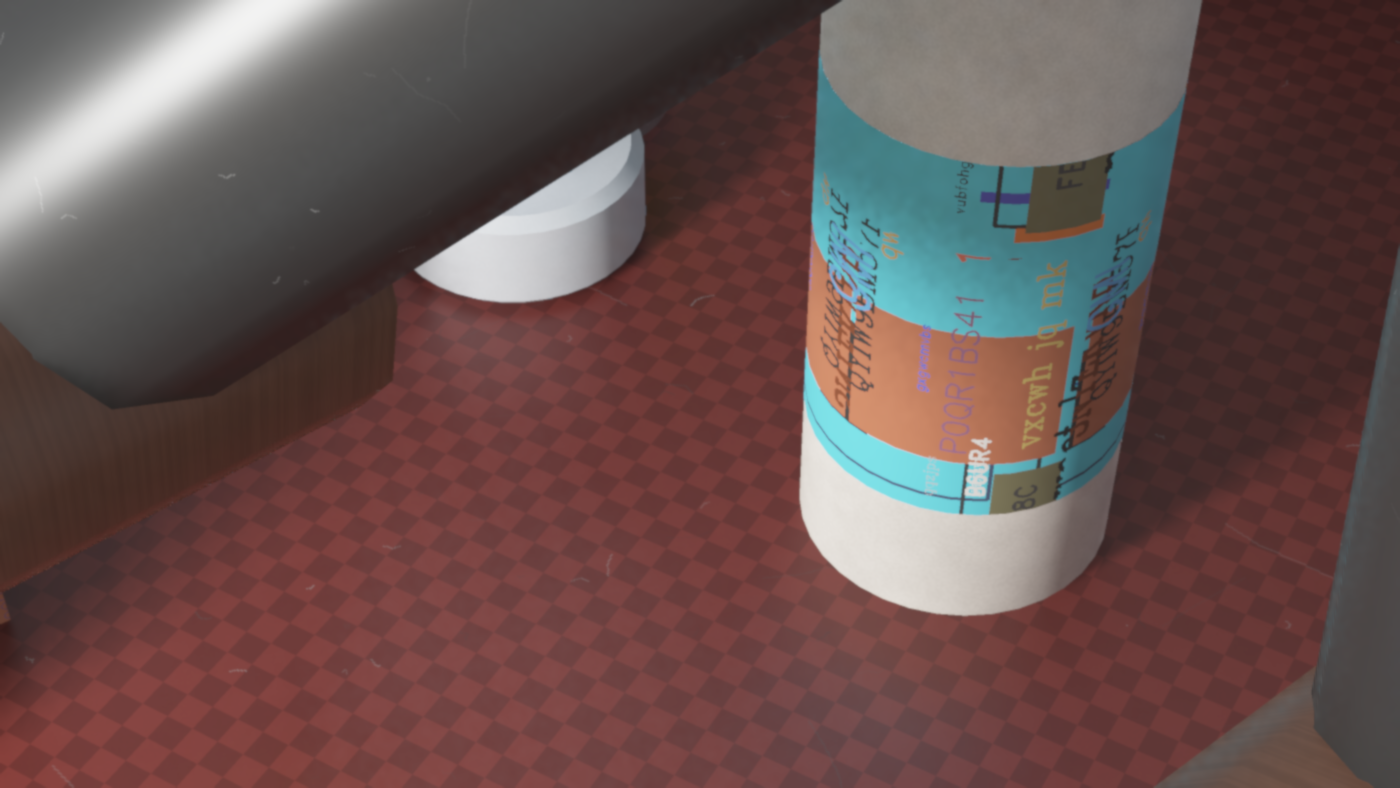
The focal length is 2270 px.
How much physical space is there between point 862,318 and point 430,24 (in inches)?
12.01

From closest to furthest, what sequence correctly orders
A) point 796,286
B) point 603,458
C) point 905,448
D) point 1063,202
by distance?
point 1063,202 → point 905,448 → point 603,458 → point 796,286

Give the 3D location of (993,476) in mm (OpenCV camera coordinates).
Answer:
(75, 21, 584)

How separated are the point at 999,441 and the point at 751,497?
101 mm

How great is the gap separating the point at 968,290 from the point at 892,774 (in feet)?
0.426

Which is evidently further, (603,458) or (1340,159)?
(1340,159)

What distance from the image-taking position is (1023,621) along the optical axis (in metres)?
0.620

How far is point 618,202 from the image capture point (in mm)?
704

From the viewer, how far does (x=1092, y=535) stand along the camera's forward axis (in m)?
0.626

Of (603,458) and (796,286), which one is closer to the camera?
(603,458)

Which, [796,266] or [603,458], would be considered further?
[796,266]

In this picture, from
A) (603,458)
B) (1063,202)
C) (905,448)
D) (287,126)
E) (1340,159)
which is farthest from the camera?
(1340,159)

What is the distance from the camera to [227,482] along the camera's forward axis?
658 millimetres

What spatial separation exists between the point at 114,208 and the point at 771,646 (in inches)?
13.54

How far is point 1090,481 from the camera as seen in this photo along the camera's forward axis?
23.78 inches

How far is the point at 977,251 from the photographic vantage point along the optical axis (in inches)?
20.97

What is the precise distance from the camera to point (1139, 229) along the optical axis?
546 millimetres

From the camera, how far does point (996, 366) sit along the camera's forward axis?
1.828 feet

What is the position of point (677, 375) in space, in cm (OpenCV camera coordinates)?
(-0.7, -0.6, 69.1)

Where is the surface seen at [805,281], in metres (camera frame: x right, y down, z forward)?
(0.033, -0.036, 0.722)

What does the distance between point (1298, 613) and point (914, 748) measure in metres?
0.118

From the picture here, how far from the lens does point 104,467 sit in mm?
330

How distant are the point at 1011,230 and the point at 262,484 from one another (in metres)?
0.246
